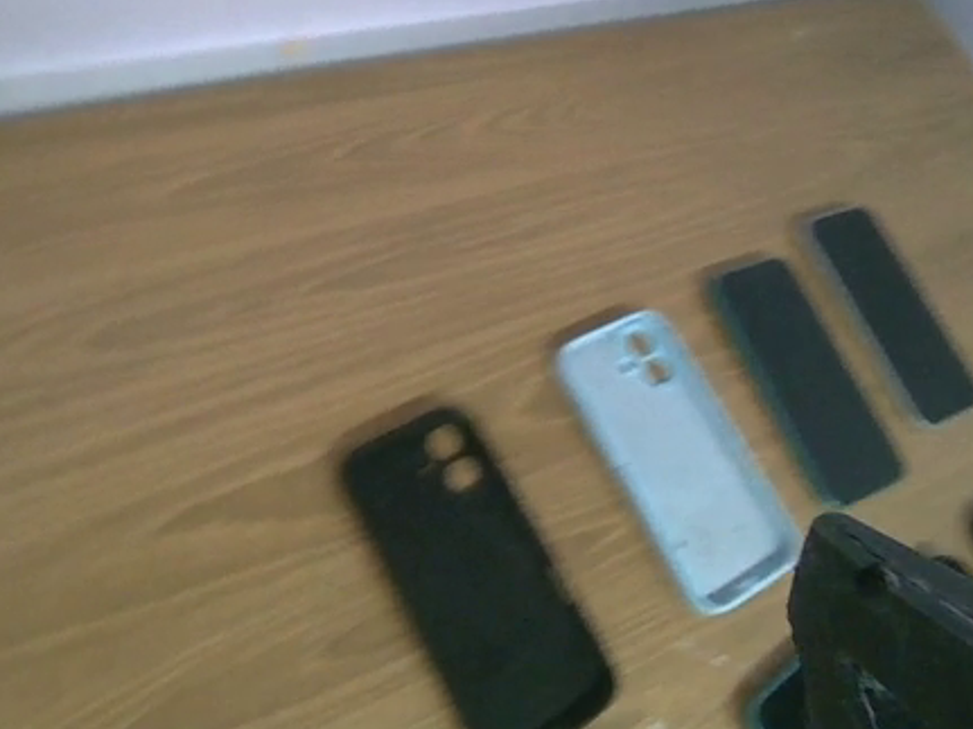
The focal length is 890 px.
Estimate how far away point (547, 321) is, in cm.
48.9
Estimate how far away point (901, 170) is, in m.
0.65
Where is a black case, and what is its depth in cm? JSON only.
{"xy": [472, 583], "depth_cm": 40.2}
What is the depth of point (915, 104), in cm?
69.6
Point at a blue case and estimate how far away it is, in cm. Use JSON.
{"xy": [676, 459], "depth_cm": 47.0}
